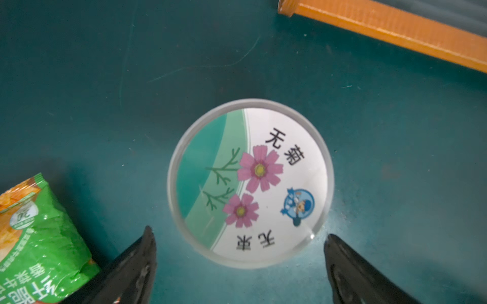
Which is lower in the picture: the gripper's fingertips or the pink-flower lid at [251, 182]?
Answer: the gripper's fingertips
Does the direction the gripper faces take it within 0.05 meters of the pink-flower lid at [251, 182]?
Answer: yes
